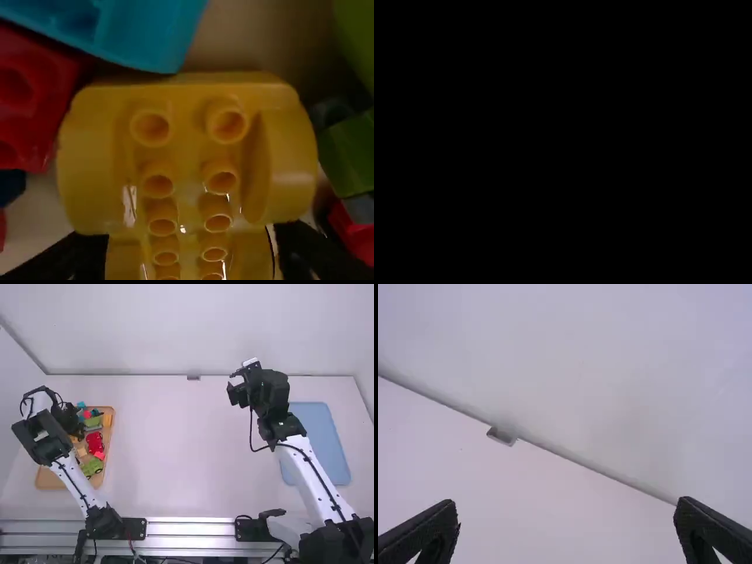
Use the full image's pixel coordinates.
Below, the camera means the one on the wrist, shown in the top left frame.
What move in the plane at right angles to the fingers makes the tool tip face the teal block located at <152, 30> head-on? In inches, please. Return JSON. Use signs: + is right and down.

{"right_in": -0.3, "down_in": -2.9}

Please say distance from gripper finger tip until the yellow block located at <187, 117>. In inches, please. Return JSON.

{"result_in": 2.2}

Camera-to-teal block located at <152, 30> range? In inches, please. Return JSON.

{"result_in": 1.7}

